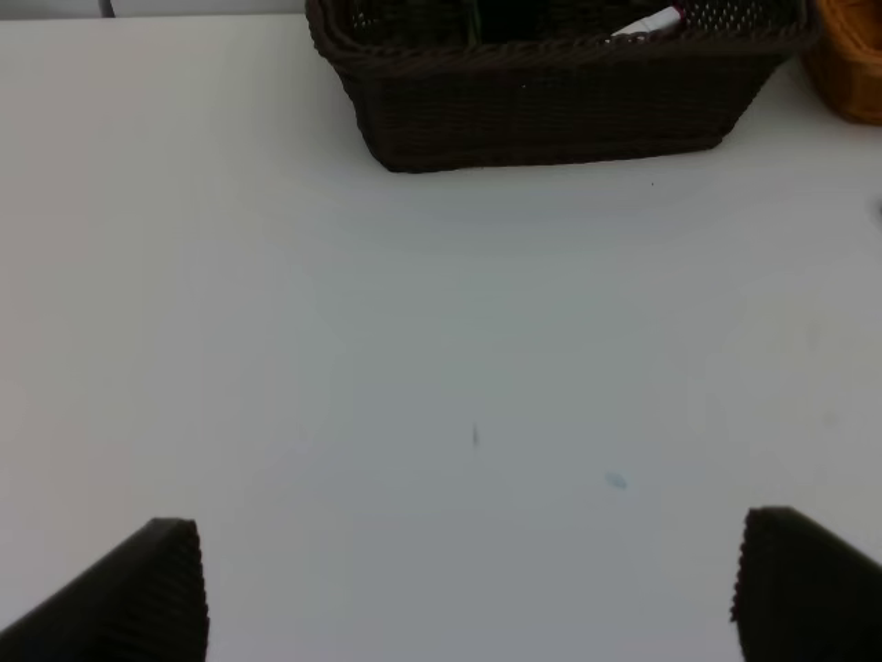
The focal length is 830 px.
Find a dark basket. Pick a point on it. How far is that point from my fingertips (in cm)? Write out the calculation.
Where the fingertips would meet: pixel (471, 540), depth ≈ 12.4 cm
Dark basket: pixel (551, 109), depth ≈ 49.7 cm
Ahead = object depth − fingertip depth = 49.7 − 12.4 = 37.3 cm
Right of the fingertips ≈ 5.8 cm
Down from the fingertips ≈ -16.5 cm
Total distance = √(ahead² + right² + down²) = √(37.3² + 5.8² + (-16.5)²) = 41.2 cm
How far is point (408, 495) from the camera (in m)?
0.410
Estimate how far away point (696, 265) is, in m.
0.510
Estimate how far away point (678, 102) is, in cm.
50.9
